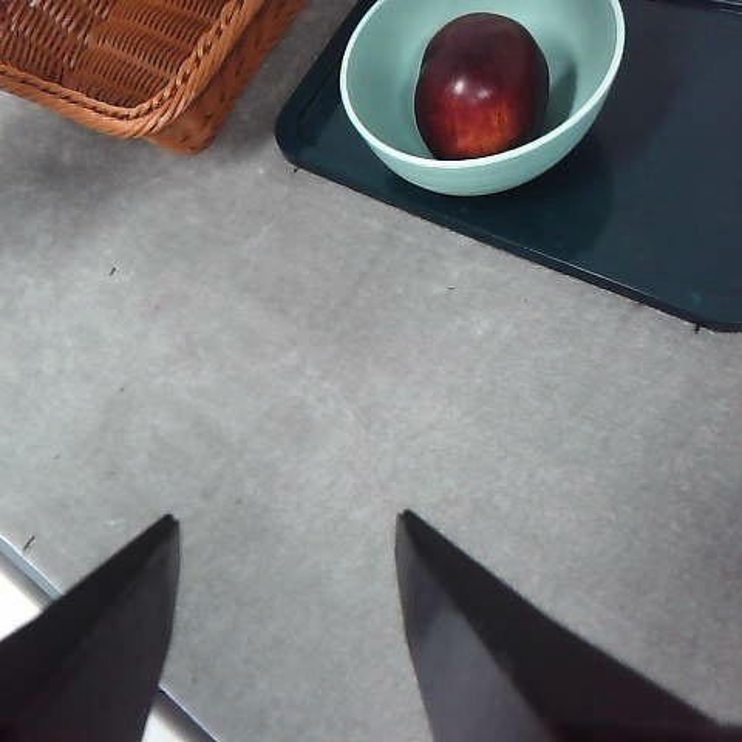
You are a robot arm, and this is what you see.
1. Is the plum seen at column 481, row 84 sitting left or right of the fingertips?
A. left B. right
B. right
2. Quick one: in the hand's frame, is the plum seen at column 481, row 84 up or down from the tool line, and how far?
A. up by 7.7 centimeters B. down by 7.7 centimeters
A. up by 7.7 centimeters
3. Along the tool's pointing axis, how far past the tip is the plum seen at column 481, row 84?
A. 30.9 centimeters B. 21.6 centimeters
B. 21.6 centimeters
